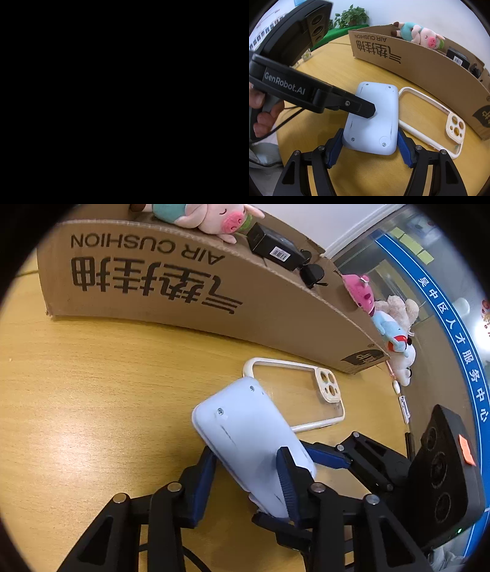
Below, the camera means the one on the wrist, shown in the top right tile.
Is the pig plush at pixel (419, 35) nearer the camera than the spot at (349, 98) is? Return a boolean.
False
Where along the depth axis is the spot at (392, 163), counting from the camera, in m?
0.098
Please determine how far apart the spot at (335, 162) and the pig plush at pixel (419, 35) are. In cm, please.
40.1
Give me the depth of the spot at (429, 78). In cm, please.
13.0
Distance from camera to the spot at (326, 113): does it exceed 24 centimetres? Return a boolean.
False
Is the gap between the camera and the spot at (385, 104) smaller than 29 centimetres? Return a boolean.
True
